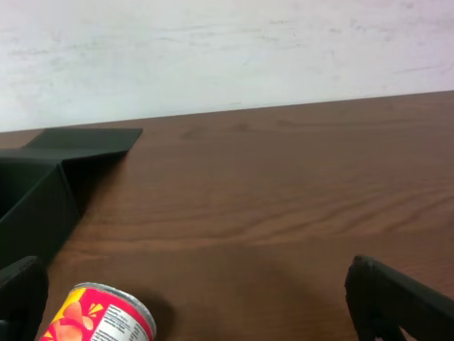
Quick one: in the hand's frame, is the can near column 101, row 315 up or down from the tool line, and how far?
down by 9.0 cm
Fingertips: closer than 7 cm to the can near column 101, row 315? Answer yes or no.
no
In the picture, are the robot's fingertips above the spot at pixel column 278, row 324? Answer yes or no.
yes
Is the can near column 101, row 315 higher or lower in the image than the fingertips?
lower
